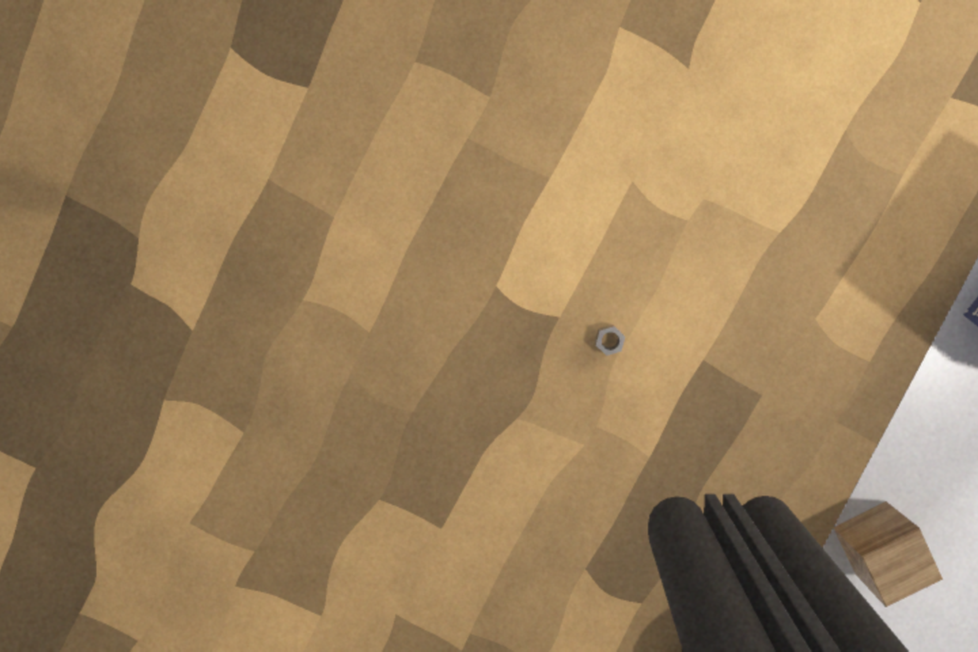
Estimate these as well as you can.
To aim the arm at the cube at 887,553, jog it 13cm right and 11cm down.
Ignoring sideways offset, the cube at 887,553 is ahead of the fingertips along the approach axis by 19cm.
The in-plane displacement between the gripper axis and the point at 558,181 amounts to 2cm left and 7cm up.
